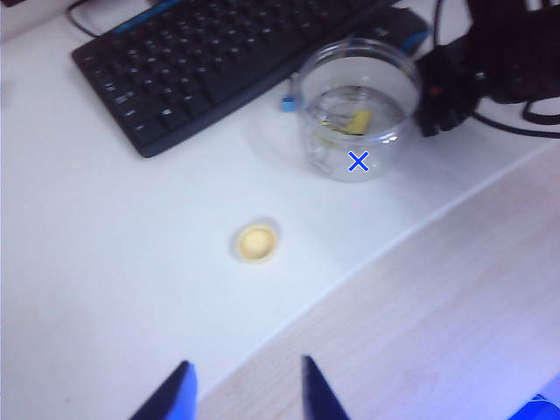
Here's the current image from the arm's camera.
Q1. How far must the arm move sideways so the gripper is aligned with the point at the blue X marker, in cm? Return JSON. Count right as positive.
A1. {"right_cm": 6.5}

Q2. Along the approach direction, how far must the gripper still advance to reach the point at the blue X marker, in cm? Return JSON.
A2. {"result_cm": 23.9}

